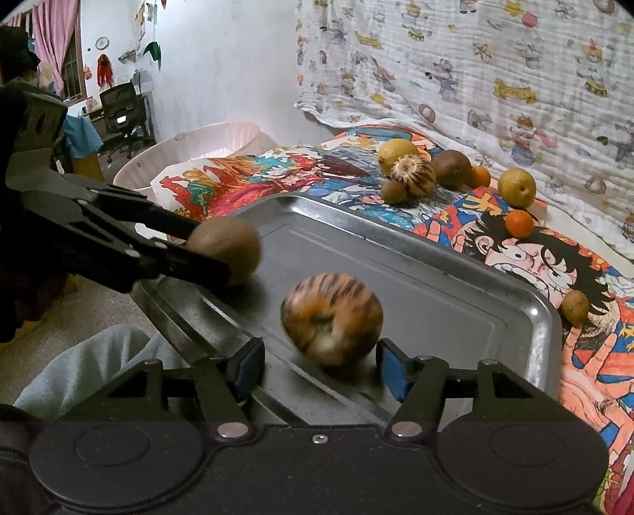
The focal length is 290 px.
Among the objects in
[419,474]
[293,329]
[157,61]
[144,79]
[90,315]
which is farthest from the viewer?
[144,79]

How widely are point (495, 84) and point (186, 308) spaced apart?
19.38 inches

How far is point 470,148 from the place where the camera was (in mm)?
406

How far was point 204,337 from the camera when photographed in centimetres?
18.0

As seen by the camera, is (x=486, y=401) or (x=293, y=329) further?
(x=293, y=329)

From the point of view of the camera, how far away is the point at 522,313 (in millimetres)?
194

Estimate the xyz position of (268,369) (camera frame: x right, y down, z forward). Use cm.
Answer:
(-3.1, 5.6, 16.6)

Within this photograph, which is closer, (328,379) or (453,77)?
(328,379)

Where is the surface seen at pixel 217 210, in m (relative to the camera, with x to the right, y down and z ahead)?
(-0.116, -0.070, 0.315)

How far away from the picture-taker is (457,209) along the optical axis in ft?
1.02

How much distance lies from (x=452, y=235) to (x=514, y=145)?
0.779 ft

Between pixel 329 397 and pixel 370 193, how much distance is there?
0.839 feet

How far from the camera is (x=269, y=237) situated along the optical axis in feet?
0.89

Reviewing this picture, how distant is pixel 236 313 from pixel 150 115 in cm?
398.5

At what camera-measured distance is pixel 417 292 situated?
21.8 cm

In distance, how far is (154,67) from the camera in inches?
77.44

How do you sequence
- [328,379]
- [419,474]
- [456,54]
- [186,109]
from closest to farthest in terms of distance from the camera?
[419,474] < [328,379] < [456,54] < [186,109]

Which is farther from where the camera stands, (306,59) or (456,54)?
(306,59)

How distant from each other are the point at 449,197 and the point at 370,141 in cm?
19.5

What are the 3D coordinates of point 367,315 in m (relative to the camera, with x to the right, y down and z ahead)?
(0.020, 0.018, 0.127)

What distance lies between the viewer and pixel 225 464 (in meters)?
0.04

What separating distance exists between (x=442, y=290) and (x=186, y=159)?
3.981 feet

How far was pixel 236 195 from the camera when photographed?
1.099 ft
